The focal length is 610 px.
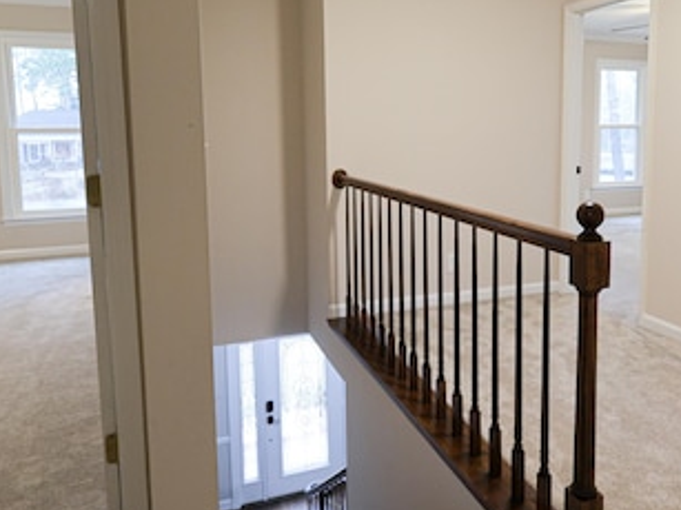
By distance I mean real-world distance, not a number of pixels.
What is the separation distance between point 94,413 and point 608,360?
2432mm

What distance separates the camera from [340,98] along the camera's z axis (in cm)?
360

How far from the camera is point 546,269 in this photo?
69.7 inches

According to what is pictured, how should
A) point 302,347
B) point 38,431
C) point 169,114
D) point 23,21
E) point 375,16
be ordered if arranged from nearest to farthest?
point 169,114
point 38,431
point 375,16
point 23,21
point 302,347

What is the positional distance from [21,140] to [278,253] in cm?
311

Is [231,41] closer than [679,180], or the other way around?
[679,180]

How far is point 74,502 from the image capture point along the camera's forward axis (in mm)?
2300

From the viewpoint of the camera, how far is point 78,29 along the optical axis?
61.1 inches

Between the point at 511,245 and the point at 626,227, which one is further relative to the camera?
the point at 626,227

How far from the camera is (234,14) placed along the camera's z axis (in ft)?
12.7

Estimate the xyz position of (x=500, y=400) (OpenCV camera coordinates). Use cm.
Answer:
(73, 63, 272)

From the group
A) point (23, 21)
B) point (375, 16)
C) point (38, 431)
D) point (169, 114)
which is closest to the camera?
point (169, 114)

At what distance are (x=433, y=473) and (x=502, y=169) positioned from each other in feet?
7.00

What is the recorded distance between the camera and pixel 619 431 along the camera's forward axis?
2.37 meters

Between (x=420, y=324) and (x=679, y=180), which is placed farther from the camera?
(x=420, y=324)

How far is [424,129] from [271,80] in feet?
3.54

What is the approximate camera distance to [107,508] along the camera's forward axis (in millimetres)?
2074

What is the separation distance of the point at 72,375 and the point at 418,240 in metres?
2.01

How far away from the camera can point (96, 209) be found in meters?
1.65

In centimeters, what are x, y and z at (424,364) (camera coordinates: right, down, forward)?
(41, 50, 287)

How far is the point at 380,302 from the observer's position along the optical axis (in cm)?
338

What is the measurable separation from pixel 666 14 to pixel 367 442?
9.45 ft

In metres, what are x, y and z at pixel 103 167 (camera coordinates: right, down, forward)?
(-0.56, -0.22, 1.54)
